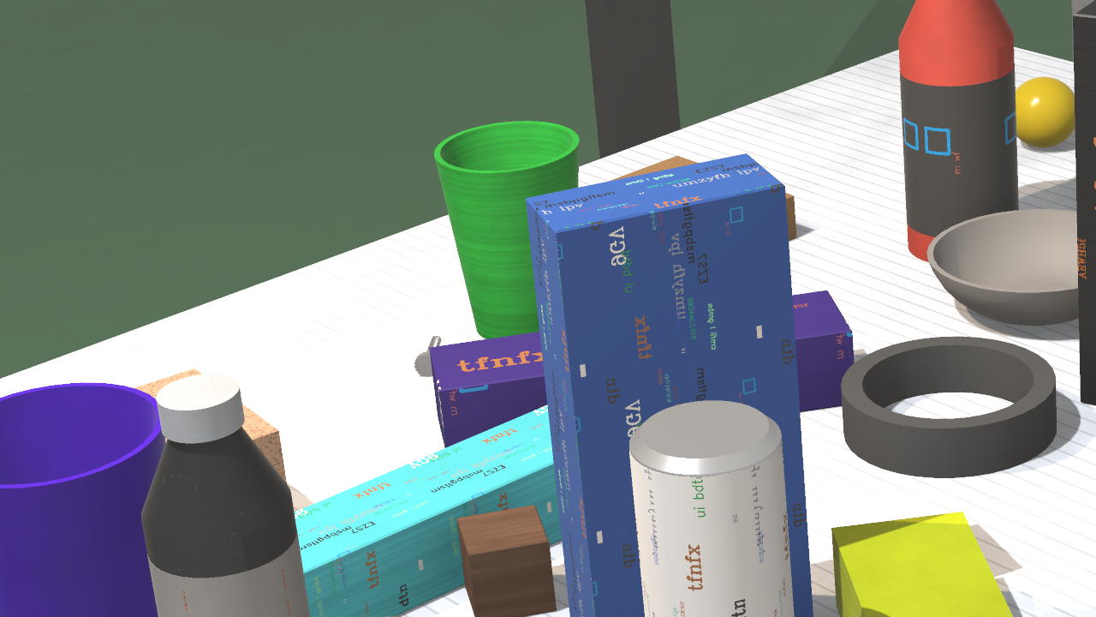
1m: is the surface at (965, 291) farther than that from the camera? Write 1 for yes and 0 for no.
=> 1
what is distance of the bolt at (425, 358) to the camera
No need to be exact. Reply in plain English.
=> The bolt at (425, 358) appears at a camera distance of 1.3m.
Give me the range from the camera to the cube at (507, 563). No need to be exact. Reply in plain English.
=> From the viewpoint of this photo, the cube at (507, 563) is 1.1m away.
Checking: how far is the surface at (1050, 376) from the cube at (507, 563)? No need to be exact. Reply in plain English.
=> The distance of the surface at (1050, 376) from the cube at (507, 563) is about 0.3m.
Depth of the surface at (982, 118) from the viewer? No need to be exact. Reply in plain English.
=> Measured from the camera, the surface at (982, 118) is 1.3m away.
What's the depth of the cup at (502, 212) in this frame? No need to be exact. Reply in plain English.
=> Seen from the camera, the cup at (502, 212) lies at a depth of 1.3m.
